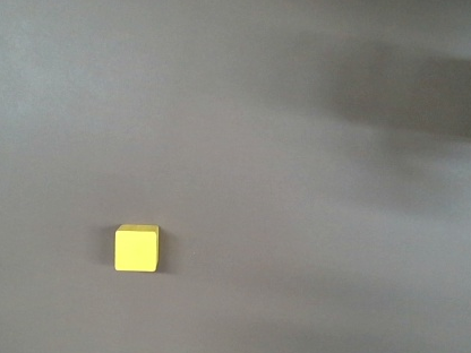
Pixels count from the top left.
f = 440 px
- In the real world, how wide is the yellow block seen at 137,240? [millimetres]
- 50 mm
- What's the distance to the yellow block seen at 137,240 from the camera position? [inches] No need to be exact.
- 21 in
